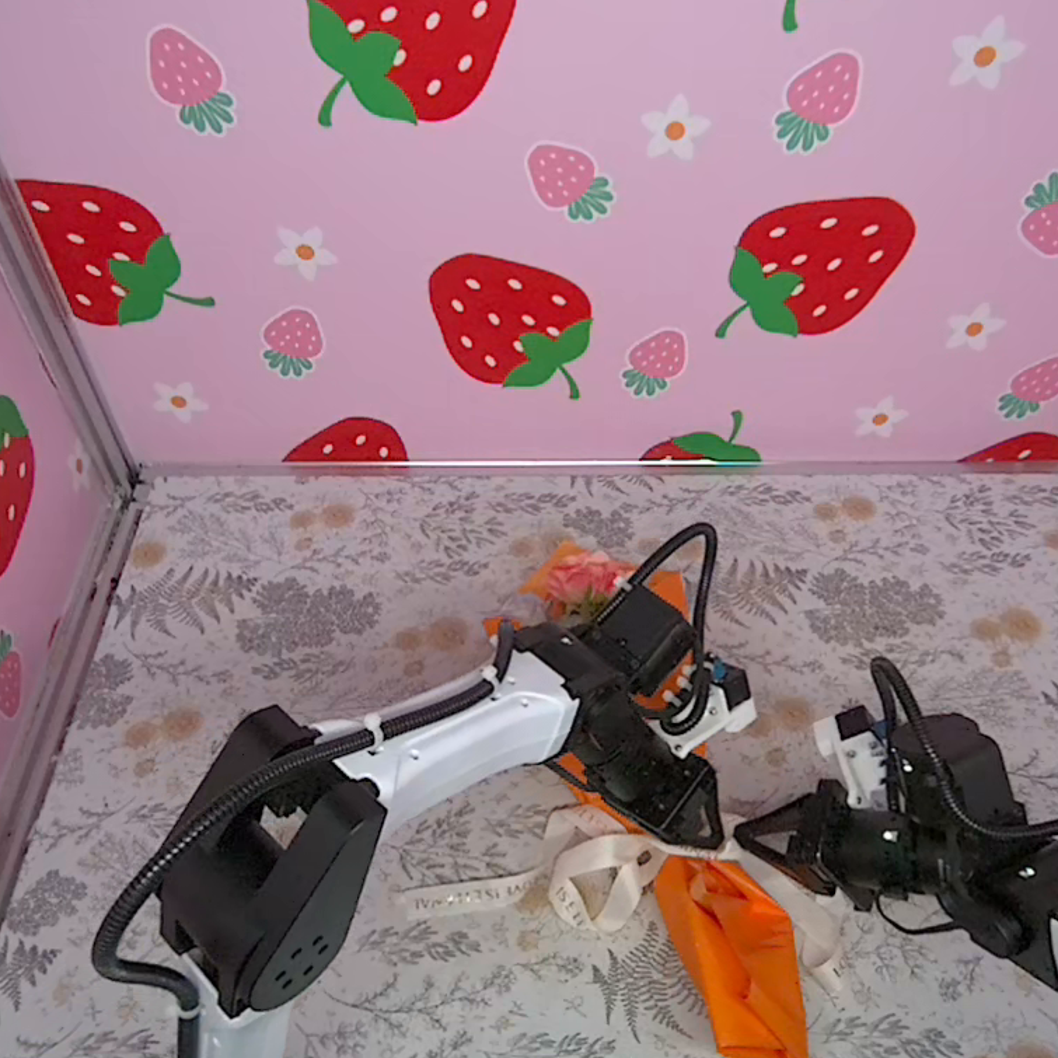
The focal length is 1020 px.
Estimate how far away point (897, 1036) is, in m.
0.833
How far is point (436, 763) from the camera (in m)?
0.562
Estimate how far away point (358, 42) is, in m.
0.894
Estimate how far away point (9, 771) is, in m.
1.036
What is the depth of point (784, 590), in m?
1.134
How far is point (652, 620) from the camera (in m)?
0.750
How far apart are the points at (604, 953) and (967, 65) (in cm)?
84.6
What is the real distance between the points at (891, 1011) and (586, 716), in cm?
41.3
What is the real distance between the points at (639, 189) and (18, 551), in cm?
73.1
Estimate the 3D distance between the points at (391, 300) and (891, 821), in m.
0.732
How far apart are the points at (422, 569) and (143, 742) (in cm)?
33.8
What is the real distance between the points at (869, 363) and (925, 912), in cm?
59.7
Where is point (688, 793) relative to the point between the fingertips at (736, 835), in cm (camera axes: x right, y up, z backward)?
-4.8, 4.9, 6.9
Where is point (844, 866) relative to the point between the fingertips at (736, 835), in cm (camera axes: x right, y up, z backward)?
6.3, 0.1, 8.8
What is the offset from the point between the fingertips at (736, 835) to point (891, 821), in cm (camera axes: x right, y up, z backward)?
9.5, 3.5, 9.6
